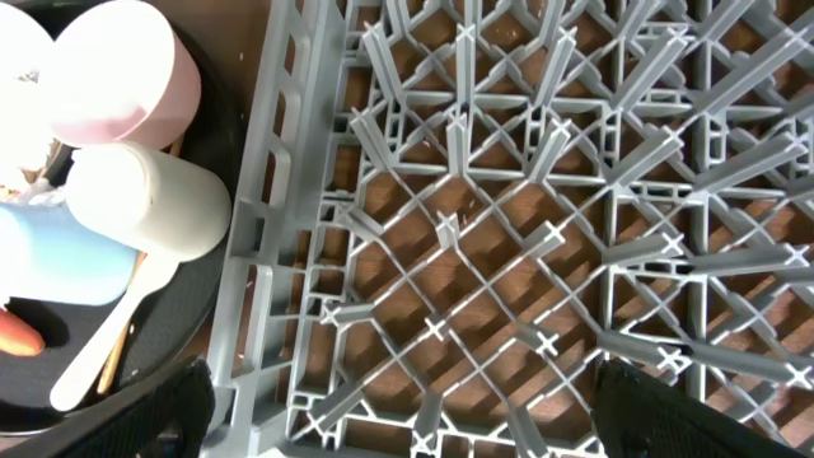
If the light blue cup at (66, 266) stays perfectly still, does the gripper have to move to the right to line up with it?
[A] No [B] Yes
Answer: A
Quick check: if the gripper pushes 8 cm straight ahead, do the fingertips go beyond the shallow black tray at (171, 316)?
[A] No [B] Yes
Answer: A
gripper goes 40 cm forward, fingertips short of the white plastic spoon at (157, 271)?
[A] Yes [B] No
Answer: B
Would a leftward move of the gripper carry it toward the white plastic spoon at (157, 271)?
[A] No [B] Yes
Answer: B
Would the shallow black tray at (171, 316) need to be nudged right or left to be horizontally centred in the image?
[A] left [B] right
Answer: B
